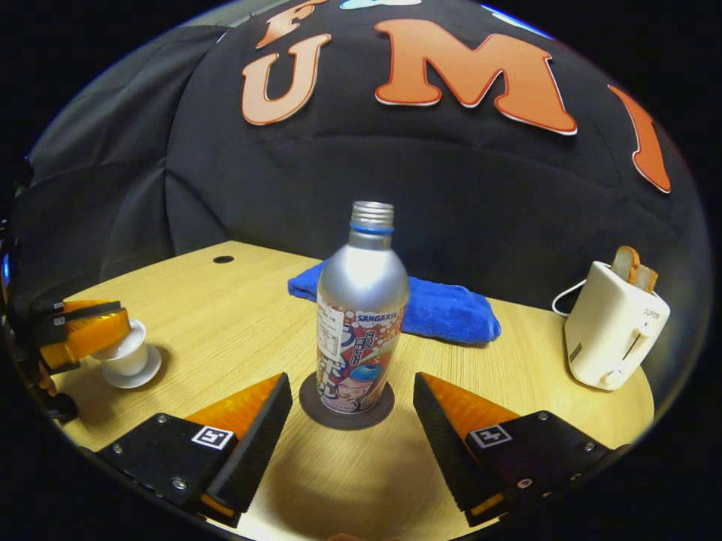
[request] I need to know: is the printed label at [360, 309] over 20 centimetres from the camera? Write 1 for yes and 0 for no.
[reply] 0
[request] distance camera the round dark coaster at [348, 421]
Roughly is fine. Use a full sentence.
[reply] Seen from the camera, the round dark coaster at [348, 421] lies at a depth of 14 centimetres.
[request] I need to know: is the point at [325, 236] over 20 centimetres from the camera? Write 1 for yes and 0 for no.
[reply] 1
[request] How far away does the point at [150, 327] sit from the point where this was shot? Roughly is fine. Use a full sentence.
[reply] From the lens, the point at [150, 327] is about 22 centimetres away.
[request] What's the distance from my viewpoint to the point at [533, 165]? Roughly is fine. Tell me briefly.
[reply] The camera depth at the point at [533, 165] is 23 centimetres.
